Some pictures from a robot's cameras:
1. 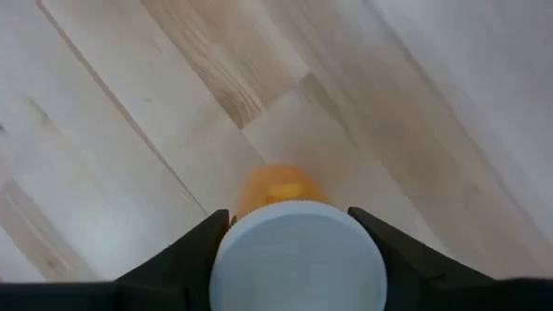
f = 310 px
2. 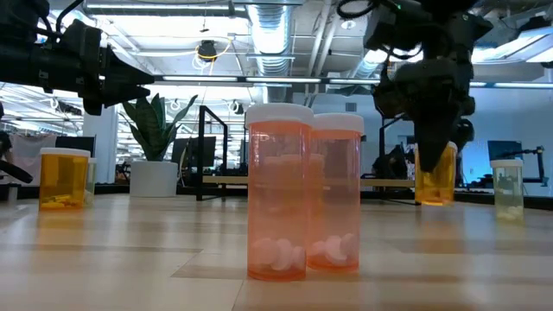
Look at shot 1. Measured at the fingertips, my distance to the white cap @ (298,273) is 40 millimetres.
